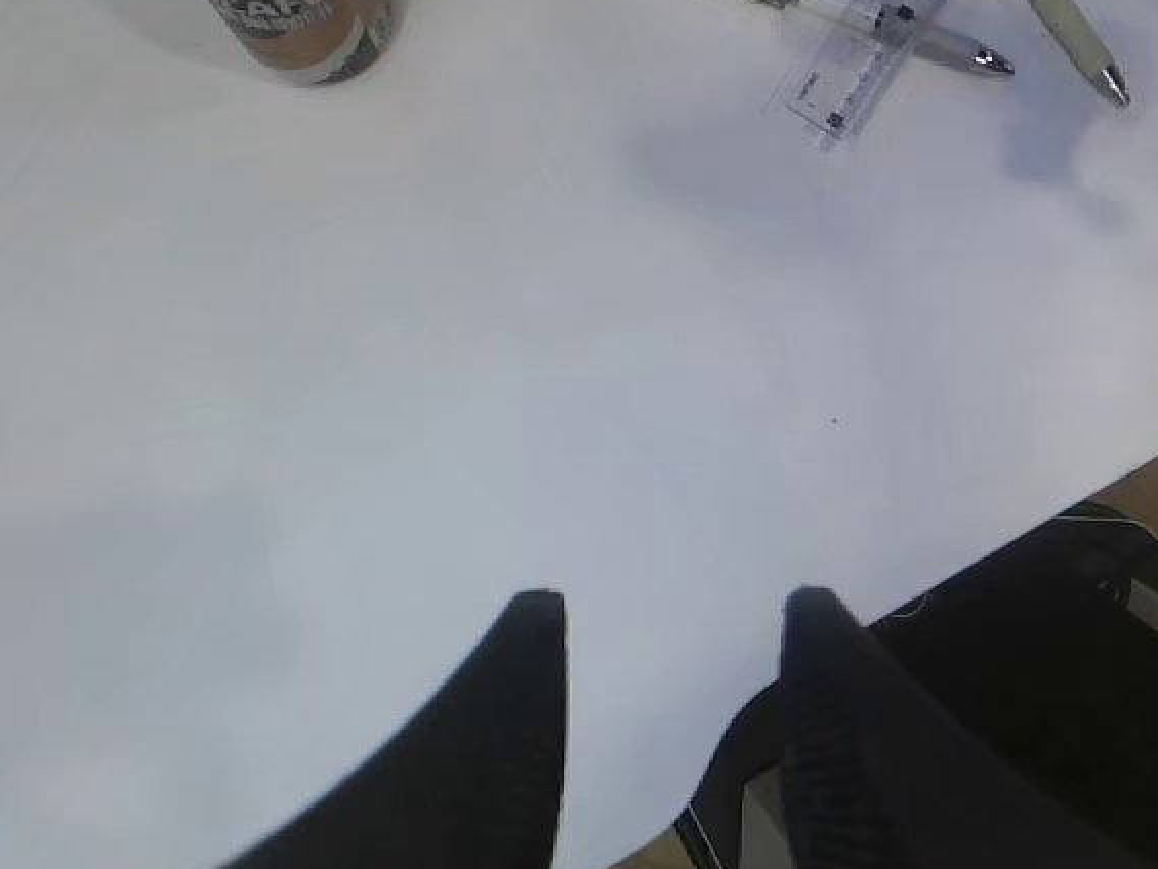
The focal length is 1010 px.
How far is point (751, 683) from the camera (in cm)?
36.0
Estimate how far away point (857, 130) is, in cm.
38.5
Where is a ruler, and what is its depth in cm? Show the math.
Location: (833, 91)
Edges: (854, 6), (912, 48)
Size in the image = √((912 - 854)² + (48 - 6)²) = 72 px
Physical size ≈ 2.7 cm
Distance = focal length · physical size / size in the image = 1010 · 2.7 / 72 = 37.9 cm
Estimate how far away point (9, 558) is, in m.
0.35
